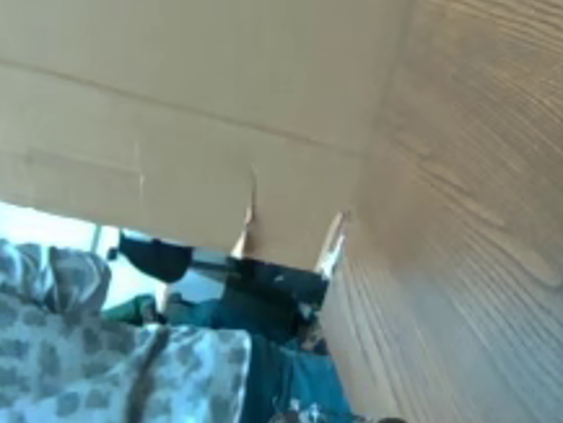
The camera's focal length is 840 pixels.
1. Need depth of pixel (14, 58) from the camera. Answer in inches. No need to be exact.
34
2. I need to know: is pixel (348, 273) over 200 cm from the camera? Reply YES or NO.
NO.
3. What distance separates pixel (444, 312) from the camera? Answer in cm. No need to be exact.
65
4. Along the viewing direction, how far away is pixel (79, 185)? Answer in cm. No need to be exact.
90
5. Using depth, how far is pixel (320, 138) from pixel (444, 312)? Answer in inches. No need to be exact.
13
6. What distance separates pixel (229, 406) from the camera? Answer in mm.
1414
